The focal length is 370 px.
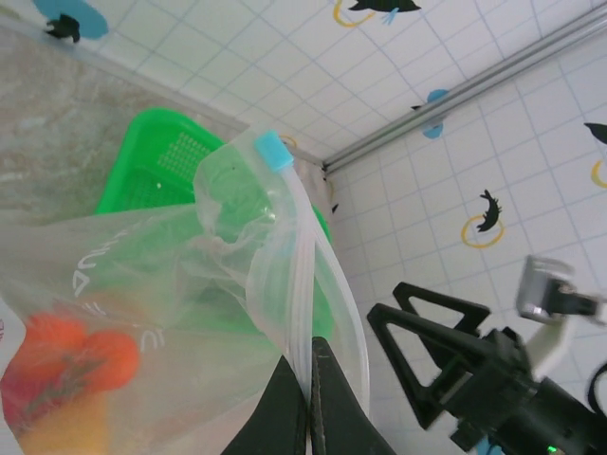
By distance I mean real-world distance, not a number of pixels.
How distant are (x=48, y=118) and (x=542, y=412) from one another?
22.74 inches

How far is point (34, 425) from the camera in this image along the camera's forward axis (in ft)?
0.64

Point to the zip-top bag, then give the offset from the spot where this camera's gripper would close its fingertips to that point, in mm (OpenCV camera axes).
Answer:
(142,275), offset (-106, -3, 147)

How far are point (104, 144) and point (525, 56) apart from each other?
2.482 ft

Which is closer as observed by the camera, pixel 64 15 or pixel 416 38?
pixel 64 15

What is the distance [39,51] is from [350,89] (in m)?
0.51

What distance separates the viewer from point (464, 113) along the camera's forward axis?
793 mm

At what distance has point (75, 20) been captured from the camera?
50.9 cm

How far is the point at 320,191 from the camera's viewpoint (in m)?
0.91

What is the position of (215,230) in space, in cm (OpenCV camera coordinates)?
(-3.2, 0.1, 13.9)

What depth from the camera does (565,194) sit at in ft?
2.15

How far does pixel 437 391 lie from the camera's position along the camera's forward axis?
0.23m

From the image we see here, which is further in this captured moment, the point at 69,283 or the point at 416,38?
the point at 416,38

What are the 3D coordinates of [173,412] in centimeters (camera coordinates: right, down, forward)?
(-8.4, 12.0, 24.1)

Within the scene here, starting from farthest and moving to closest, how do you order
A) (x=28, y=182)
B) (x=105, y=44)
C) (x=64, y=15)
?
(x=105, y=44) > (x=64, y=15) > (x=28, y=182)

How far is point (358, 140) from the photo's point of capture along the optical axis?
3.031 ft

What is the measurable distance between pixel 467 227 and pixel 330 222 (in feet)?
1.12

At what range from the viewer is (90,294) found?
0.23 m
